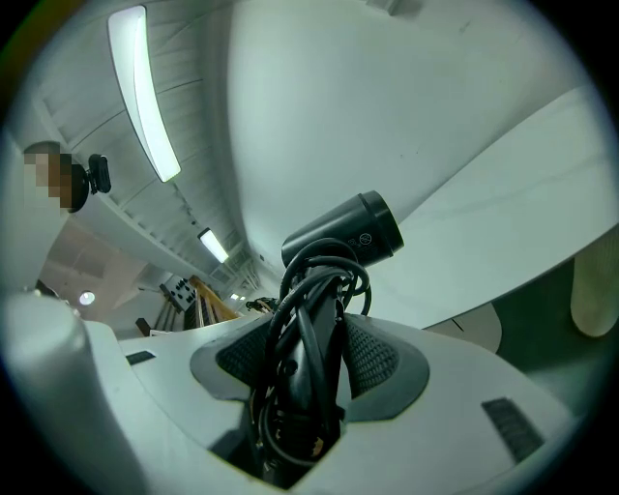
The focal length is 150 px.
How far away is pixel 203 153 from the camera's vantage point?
1.230m

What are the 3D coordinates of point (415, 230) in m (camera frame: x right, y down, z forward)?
(0.441, -0.060, 0.526)

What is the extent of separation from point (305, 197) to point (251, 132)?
64.0 centimetres

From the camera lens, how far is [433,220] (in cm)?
43.8

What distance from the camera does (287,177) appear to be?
1.034 m

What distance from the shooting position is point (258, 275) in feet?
15.971

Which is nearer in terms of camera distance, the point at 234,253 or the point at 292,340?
the point at 292,340

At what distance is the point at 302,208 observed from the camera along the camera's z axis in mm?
1203

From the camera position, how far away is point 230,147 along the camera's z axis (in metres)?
1.121

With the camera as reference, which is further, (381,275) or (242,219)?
(242,219)

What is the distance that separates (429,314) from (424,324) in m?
0.025

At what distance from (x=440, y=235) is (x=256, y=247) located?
2.970 meters

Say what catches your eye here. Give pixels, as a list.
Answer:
- cord (324, 275)

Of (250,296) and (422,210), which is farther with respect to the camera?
(250,296)

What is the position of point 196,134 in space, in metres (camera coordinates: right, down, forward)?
(-1.097, -1.079, 1.008)

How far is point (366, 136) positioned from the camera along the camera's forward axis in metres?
0.551

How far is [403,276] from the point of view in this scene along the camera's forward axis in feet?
1.398

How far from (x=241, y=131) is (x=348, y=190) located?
95.9 centimetres
